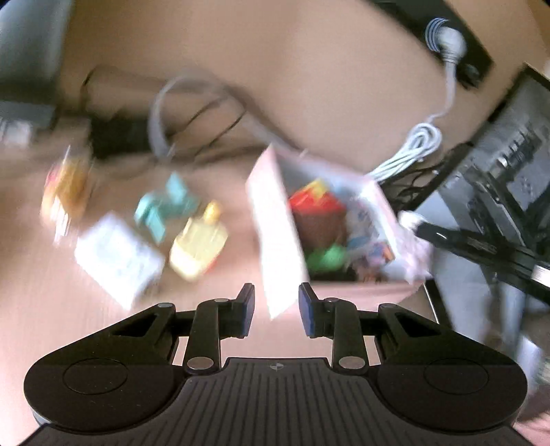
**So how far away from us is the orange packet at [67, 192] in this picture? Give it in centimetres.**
18.4 cm

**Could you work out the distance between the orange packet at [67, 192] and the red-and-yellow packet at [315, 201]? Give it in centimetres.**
24.1 cm

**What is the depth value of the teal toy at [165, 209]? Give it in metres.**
0.240 m

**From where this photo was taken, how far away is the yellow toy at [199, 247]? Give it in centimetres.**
22.8 cm

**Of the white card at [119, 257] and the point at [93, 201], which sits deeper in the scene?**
the point at [93, 201]

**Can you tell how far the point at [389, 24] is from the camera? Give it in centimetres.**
23.8 cm

